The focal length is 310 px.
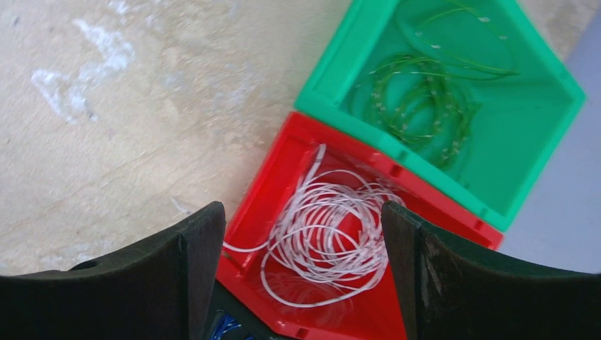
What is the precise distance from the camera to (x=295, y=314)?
189 mm

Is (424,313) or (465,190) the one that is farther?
(465,190)

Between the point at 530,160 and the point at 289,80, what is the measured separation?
190 mm

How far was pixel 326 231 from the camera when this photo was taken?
25.7 cm

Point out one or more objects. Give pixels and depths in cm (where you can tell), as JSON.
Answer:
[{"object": "red bin", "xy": [262, 205], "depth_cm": 19.6}, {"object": "cables", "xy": [333, 227]}, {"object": "green bin", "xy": [453, 92], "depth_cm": 26.6}]

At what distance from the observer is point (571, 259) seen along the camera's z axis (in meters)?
0.272

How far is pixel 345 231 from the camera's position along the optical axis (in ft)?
0.871

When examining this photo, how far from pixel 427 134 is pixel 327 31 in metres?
0.123

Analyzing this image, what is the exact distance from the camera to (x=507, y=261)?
0.076 metres

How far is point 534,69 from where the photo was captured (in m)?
0.212

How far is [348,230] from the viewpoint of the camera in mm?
267

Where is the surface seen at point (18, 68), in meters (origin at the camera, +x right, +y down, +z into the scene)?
(-0.158, -0.058, 0.167)

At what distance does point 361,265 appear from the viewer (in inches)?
10.58

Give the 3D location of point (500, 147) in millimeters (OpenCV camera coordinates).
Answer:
(160, -23, 252)

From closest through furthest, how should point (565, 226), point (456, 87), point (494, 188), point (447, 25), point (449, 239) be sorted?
point (449, 239), point (447, 25), point (494, 188), point (456, 87), point (565, 226)

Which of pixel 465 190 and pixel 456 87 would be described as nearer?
pixel 465 190

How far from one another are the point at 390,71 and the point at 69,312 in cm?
24.4

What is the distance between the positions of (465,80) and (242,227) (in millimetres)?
217
